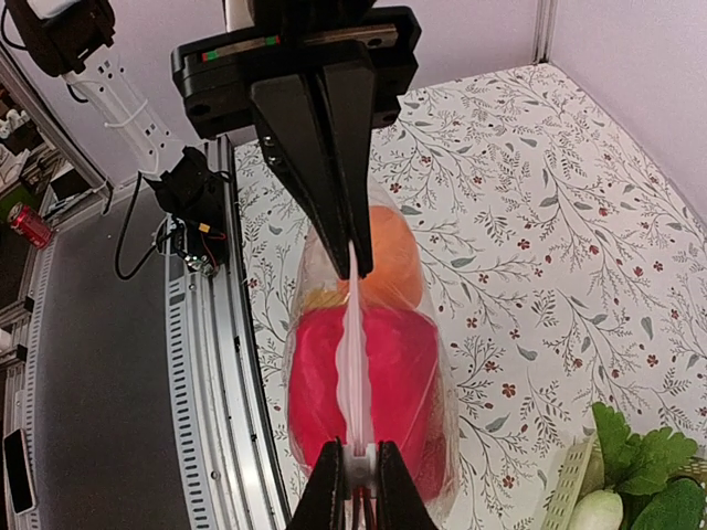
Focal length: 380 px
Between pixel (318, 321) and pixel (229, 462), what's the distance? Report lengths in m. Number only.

0.358

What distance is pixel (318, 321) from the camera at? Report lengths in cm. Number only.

14.6

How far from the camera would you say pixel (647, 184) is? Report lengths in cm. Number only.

48.1

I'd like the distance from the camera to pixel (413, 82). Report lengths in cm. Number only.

72.6

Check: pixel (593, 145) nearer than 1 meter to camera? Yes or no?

Yes

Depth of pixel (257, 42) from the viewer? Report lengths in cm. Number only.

12.3

